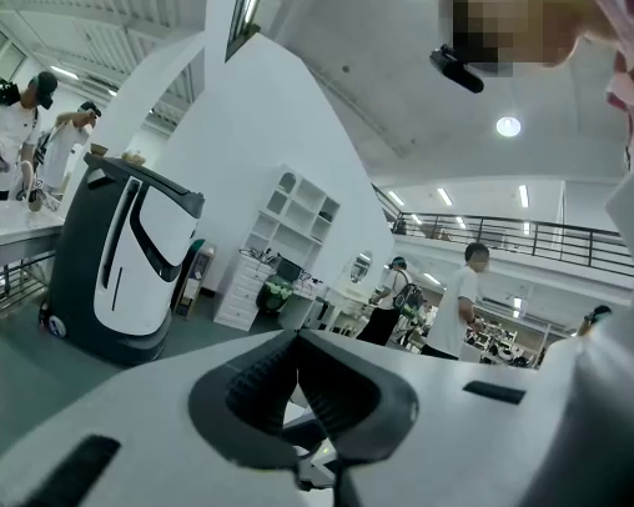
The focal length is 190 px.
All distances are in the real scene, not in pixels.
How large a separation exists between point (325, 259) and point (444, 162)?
5.747 metres

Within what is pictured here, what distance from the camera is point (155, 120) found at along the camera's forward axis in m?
2.713

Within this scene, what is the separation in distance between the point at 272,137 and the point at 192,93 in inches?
51.43

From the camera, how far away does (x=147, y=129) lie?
2704 millimetres

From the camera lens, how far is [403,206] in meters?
7.563

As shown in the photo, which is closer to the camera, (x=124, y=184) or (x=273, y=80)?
(x=124, y=184)

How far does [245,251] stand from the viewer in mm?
1924

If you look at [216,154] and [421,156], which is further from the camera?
[421,156]

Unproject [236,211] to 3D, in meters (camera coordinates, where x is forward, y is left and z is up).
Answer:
(2.023, 0.936, 0.485)

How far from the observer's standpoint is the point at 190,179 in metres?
1.700

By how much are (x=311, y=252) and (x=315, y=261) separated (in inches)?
5.29

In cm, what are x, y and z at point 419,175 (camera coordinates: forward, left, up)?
(594.4, -367.8, 266.0)

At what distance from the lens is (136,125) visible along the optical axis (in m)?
0.807

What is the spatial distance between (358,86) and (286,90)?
3829 mm

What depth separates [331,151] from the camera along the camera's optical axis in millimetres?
2494

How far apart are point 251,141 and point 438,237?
5.821 meters

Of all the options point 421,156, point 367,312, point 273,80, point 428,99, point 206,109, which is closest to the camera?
point 206,109

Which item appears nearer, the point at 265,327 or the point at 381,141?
the point at 265,327

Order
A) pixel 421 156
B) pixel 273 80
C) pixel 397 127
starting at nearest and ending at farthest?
pixel 273 80
pixel 397 127
pixel 421 156

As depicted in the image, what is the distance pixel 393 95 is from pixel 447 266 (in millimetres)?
4953

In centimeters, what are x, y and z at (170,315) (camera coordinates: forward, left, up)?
(107.9, 102.6, -46.7)

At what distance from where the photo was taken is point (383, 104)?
14.912 feet

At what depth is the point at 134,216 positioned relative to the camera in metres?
0.598
